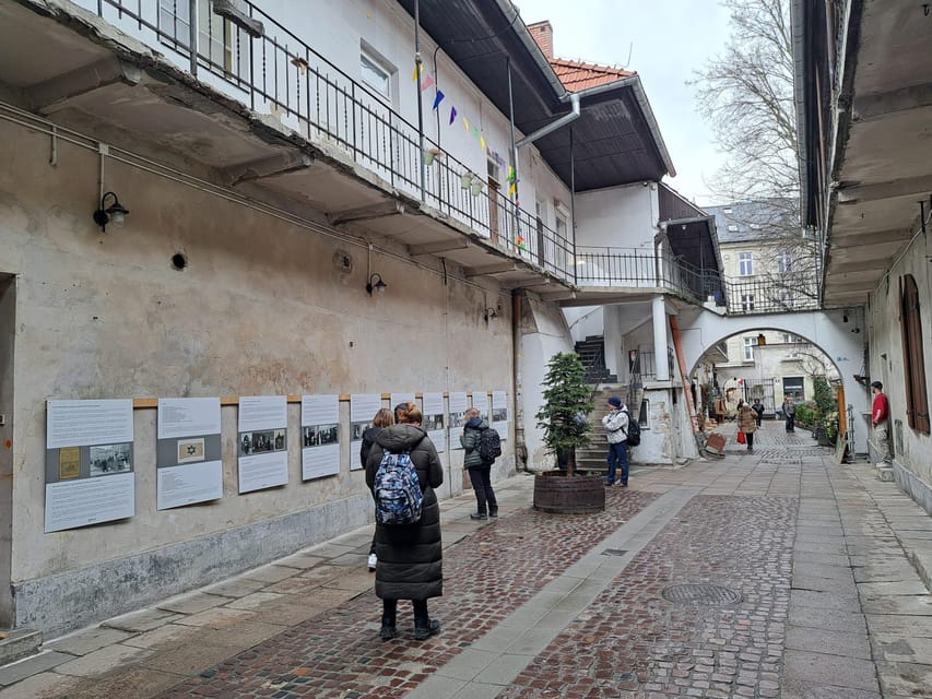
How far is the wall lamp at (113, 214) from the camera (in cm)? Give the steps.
Opposite edges: (101, 194), (122, 223)
True size ≈ 29.5 cm
Apparent size = √((122 − 101)² + (223 − 194)²) = 36 px
Focal length ≈ 660 px
Distance from the camera = focal length × true size ÷ apparent size = 660 × 29.5 ÷ 36 = 540.8 cm
